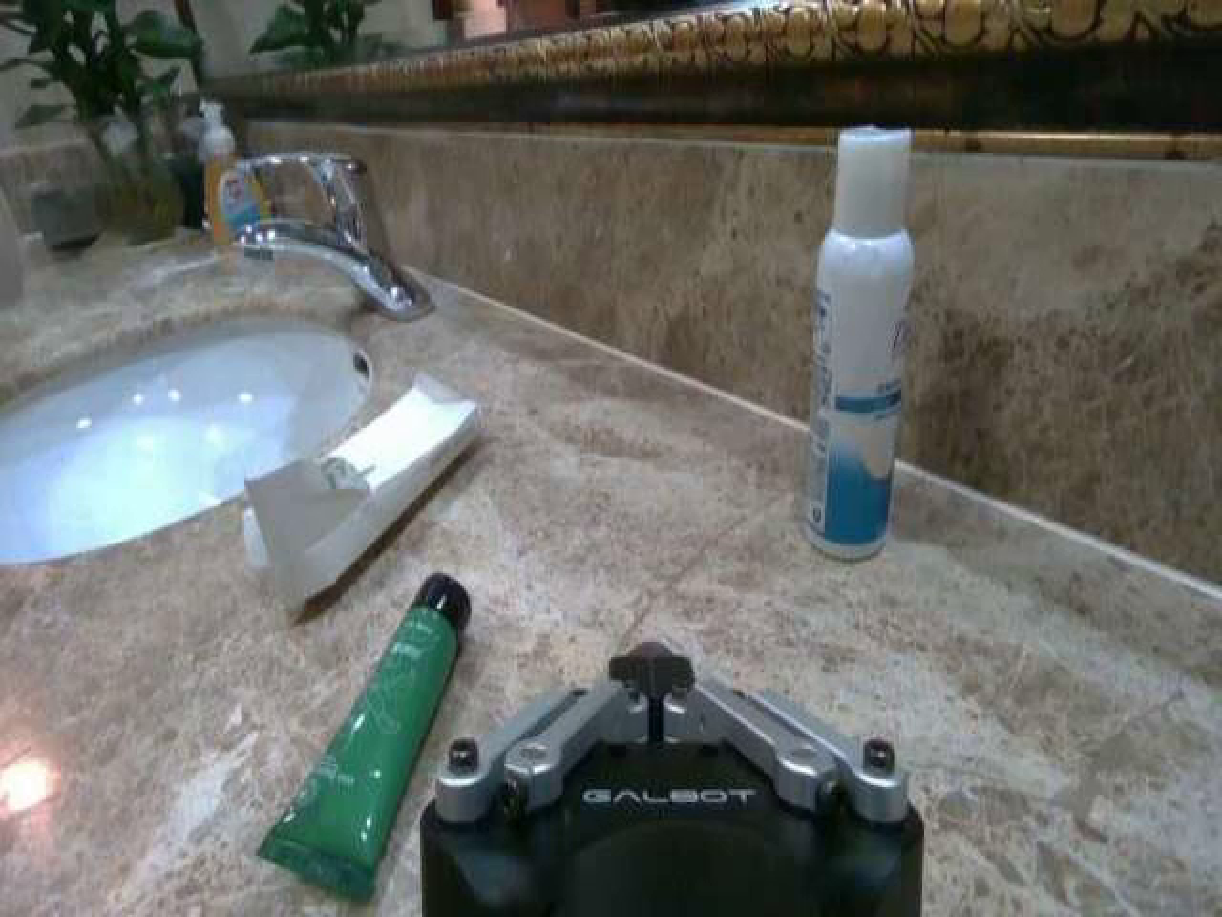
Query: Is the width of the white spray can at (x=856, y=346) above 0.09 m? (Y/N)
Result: N
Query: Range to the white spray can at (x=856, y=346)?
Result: Approximately 0.256 m
